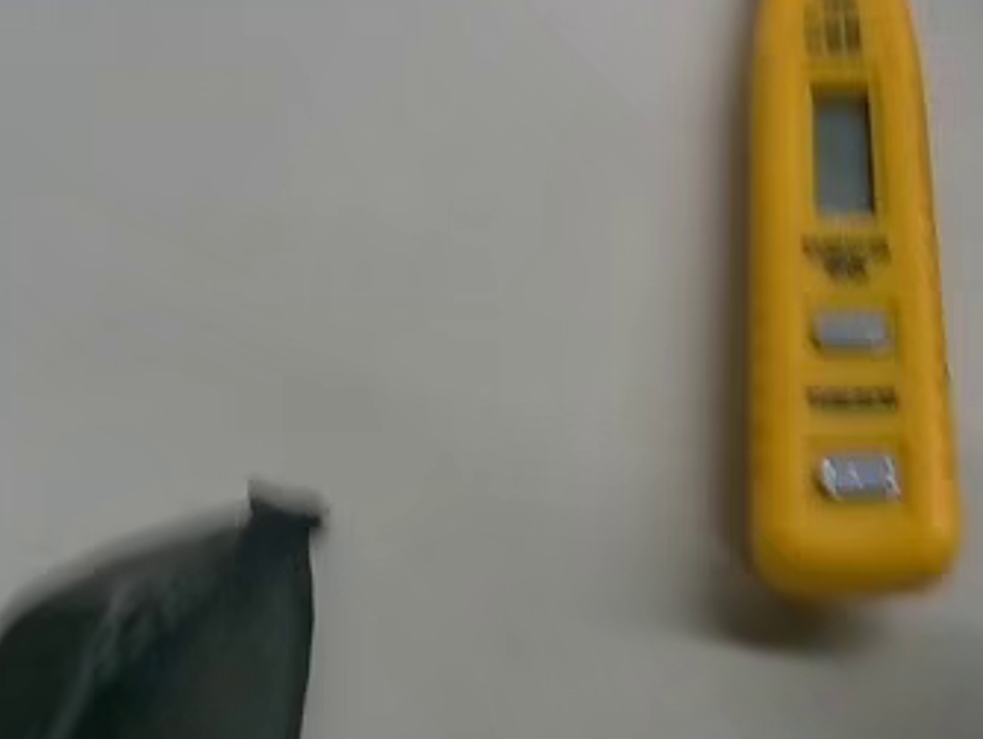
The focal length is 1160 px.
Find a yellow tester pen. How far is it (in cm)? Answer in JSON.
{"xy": [852, 410], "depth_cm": 11.0}
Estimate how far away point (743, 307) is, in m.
0.119
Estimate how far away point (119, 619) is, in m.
0.066
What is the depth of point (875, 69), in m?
0.128
